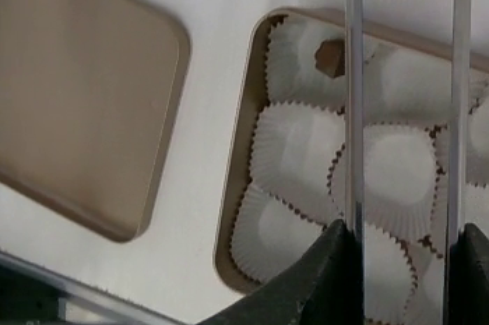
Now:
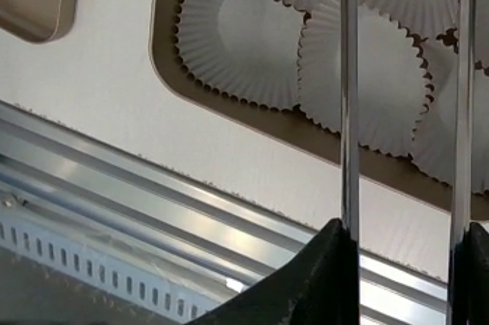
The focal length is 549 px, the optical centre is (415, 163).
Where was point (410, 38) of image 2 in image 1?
[398, 243]
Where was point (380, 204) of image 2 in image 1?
out of view
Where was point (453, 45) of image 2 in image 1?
[428, 246]
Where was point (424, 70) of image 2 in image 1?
[409, 265]
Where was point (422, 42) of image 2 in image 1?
[407, 244]
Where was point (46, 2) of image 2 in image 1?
[129, 212]
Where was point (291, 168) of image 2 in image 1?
out of view
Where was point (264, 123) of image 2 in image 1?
hidden
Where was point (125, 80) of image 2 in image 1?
[184, 267]
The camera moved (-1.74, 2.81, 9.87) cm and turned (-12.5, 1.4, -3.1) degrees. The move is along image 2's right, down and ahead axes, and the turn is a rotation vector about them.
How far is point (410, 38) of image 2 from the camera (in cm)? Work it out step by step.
In image 1: (398, 243)
Lens distortion: small
Corrected for the turn = (398, 243) rotated by (12.5, -1.4, 3.1) degrees = (384, 121)
Disparity in y = 121 - 38 = 83 px
Pixels from centre = 121 - 163 = -42 px
Depth = (focal length * move down - pixels from centre * move ahead) / disparity = (549 * 2.81 - (-42) * 9.87) / 83 = (1542.69 - (-414.54)) / 83 = 1957.23 / 83 = 23.6 cm
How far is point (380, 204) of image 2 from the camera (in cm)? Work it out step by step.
In image 1: out of view, so can't triangulate
Estimated depth ≈ 32.4 cm
